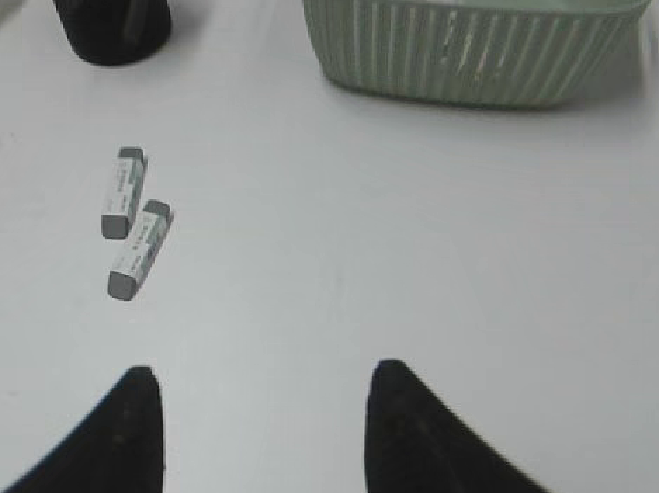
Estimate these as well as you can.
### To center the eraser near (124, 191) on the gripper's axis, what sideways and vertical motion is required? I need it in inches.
3.1 to the left, then 2.0 down

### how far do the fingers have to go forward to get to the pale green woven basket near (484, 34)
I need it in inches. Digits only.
11.5

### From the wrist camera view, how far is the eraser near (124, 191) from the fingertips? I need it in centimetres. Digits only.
30.8

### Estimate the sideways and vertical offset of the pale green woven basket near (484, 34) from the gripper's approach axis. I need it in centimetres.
12.3 to the right, then 3.7 up

